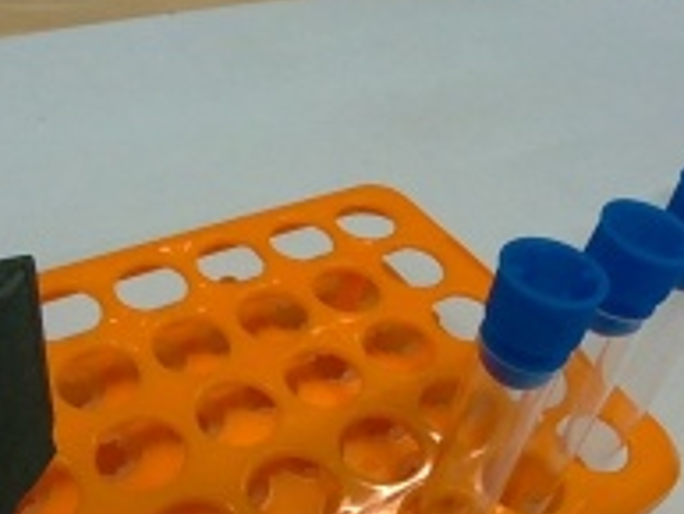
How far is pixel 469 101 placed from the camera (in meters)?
0.402

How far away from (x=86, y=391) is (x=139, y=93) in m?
0.212

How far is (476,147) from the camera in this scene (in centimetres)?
36.8

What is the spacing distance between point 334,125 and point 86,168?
115 millimetres

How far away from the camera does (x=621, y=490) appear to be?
169 mm

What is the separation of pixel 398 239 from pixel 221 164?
12.4 cm

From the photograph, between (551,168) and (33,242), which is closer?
(33,242)

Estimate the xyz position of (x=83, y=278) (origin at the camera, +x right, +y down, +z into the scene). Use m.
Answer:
(-0.065, 0.005, 0.193)

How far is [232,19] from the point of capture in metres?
0.432

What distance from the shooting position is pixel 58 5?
45.4cm

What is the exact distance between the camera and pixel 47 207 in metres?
0.286

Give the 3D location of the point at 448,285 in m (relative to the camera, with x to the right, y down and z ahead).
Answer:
(0.029, 0.008, 0.213)

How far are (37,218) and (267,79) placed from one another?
0.147m

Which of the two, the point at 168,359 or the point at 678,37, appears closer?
the point at 168,359

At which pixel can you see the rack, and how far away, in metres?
(235,434), 0.171 metres

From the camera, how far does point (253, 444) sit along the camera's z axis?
164mm

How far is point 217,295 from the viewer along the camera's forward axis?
0.642 ft

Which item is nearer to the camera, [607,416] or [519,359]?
[519,359]
